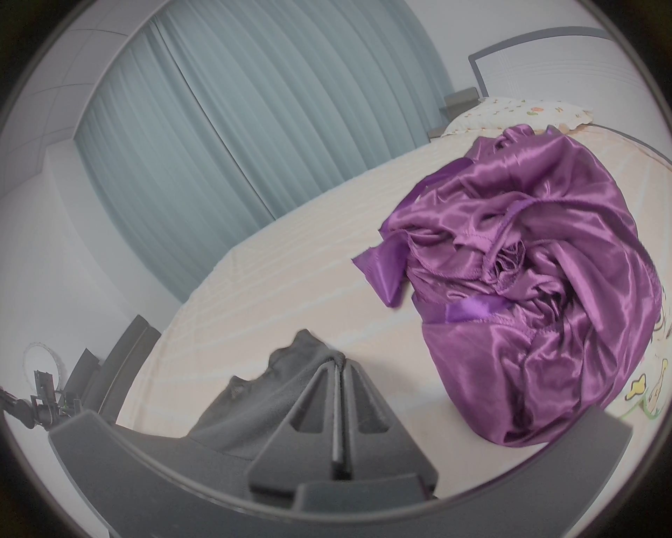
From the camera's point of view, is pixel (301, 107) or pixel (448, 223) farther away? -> pixel (301, 107)
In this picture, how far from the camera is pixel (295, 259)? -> roughly 16.2 in
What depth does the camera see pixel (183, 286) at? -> roughly 67.6 in
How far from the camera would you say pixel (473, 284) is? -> roughly 4.4 in
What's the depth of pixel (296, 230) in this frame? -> roughly 24.4 in
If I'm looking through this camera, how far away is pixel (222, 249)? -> roughly 58.5 in
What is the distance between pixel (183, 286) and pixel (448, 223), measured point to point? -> roughly 96.4 in
